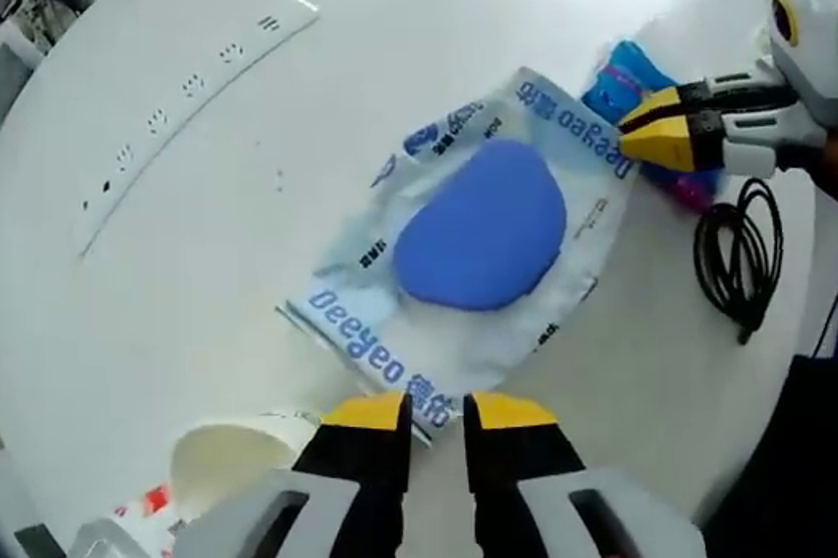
To protect a centred gripper from the blue tissue pack @ x=627, y=80, on which side should a bumper pad go, left or right?
right
If only the left half of the picture were blacked out, would the blue tissue pack @ x=627, y=80 be mostly blacked out too?
no
To correct an aim that landed on the white wipes packet @ x=486, y=243 when the long white power strip @ x=183, y=107 was the target, which way in the image should it move, right or left?
left
Should a person facing the camera turn left to look at the long white power strip @ x=183, y=107?
no
